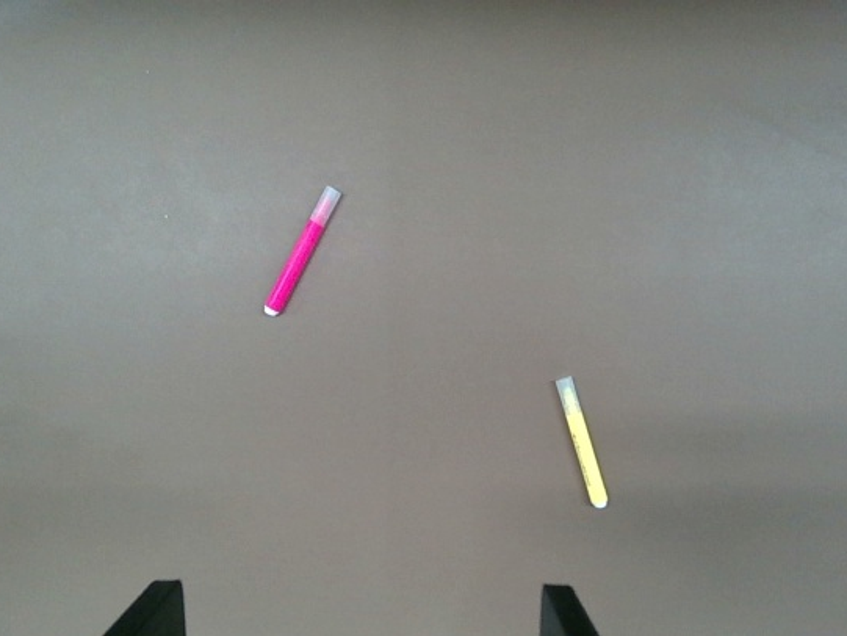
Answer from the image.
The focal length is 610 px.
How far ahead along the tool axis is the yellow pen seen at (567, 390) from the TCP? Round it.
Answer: about 41 cm
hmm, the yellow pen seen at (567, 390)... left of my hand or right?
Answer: right
